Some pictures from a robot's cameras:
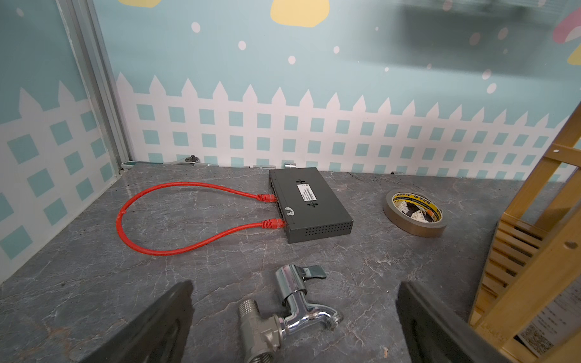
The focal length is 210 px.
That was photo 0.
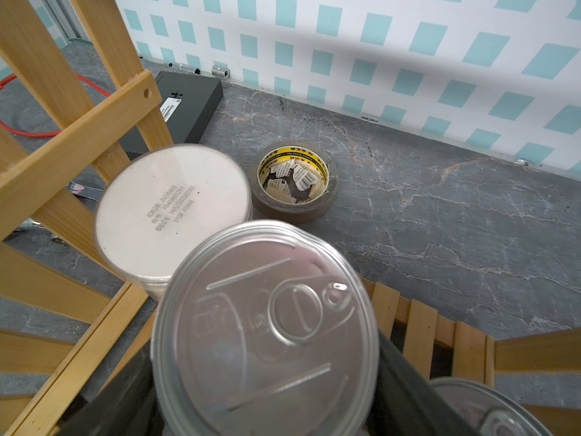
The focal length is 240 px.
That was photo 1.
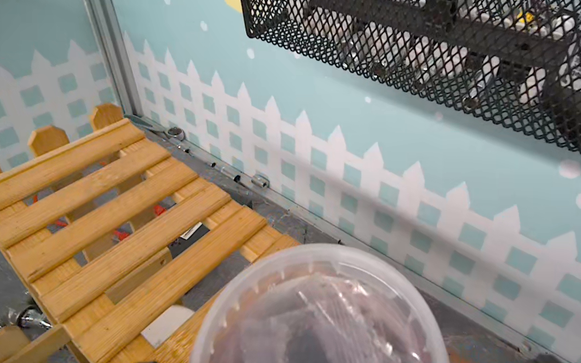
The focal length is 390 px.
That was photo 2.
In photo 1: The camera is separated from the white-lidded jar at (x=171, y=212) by 0.13 m.
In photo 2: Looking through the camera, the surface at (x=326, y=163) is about 0.58 m away.
